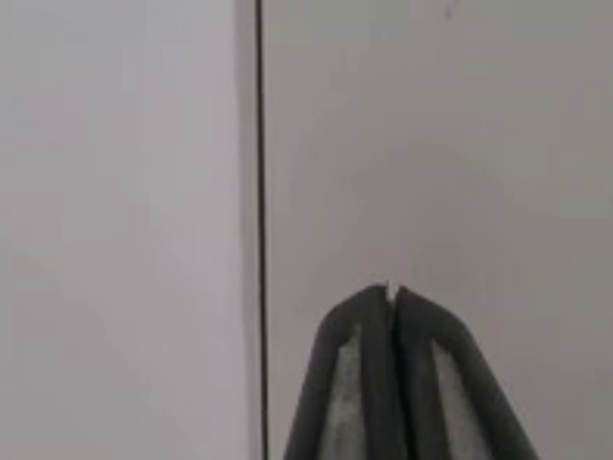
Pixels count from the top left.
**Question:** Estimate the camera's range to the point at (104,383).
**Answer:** Depth: 36.0in.

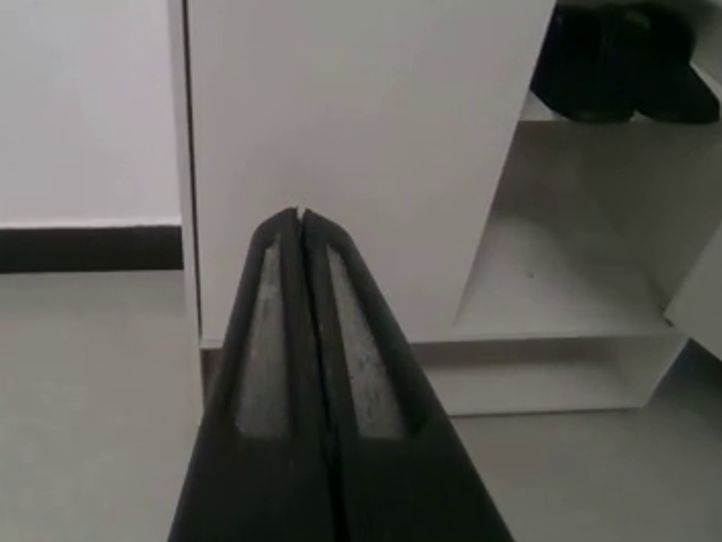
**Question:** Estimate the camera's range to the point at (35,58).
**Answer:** Depth: 25.4in.

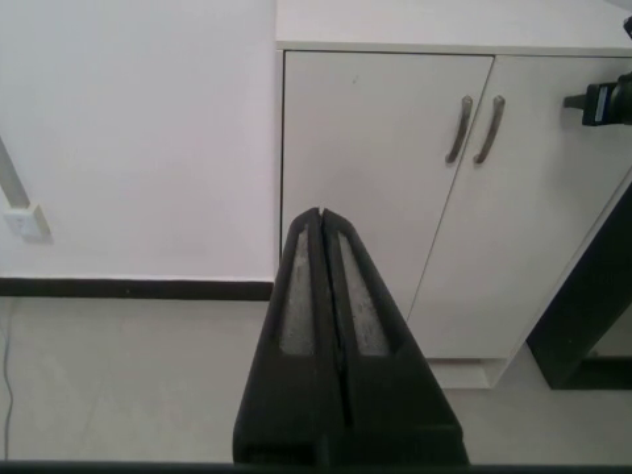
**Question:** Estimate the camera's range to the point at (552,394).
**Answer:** Depth: 40.3in.

